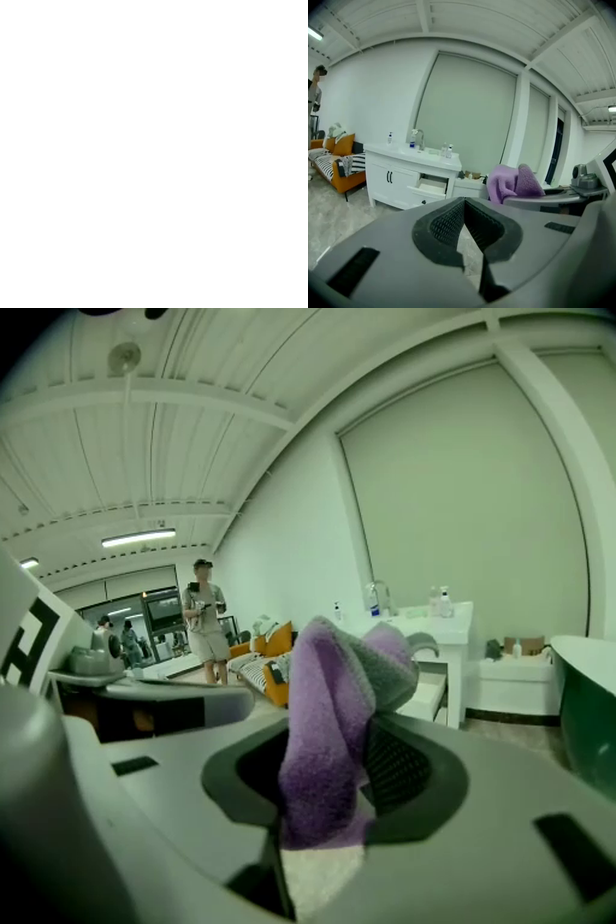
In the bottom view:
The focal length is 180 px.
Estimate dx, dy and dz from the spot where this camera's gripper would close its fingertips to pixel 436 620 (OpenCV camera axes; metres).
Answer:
(0.638, -0.028, 0.680)

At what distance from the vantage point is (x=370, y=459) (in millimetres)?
1177

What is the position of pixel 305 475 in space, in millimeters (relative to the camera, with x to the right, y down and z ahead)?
(-74, -1402, 1560)

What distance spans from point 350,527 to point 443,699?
4.342ft

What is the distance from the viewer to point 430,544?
1029mm

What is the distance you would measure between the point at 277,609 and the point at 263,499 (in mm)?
1488

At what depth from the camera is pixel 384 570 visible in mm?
1353

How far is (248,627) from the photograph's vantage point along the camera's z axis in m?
3.521

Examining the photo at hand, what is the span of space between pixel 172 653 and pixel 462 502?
214.50 inches

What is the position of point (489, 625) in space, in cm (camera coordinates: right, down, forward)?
(116.0, 6.4, 82.9)

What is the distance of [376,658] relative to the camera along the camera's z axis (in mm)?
92

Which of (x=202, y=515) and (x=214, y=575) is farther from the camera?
(x=214, y=575)

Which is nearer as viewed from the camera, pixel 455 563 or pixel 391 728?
pixel 391 728

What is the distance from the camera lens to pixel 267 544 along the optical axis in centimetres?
232.8

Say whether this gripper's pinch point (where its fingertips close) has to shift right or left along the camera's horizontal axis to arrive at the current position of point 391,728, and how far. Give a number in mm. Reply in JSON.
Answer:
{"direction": "right", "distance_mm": 26}

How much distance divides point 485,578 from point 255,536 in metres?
2.731

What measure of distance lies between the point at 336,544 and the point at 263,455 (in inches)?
59.27

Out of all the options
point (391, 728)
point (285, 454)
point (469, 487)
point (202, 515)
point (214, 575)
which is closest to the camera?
point (391, 728)

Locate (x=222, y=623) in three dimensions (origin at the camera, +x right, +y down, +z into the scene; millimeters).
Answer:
(-1929, 169, 3980)

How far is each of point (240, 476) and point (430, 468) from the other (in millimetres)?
2344

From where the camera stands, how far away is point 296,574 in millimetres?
1973

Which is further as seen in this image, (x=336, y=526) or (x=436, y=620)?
(x=336, y=526)

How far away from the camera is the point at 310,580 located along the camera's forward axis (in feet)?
5.915

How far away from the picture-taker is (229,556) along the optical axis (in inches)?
143.46

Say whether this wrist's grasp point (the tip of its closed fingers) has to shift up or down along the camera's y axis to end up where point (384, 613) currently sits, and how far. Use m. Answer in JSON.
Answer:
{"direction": "up", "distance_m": 0.077}

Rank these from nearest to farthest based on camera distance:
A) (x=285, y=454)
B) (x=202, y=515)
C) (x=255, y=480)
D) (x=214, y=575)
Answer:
(x=285, y=454) < (x=255, y=480) < (x=202, y=515) < (x=214, y=575)

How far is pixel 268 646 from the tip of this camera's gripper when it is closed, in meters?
2.231
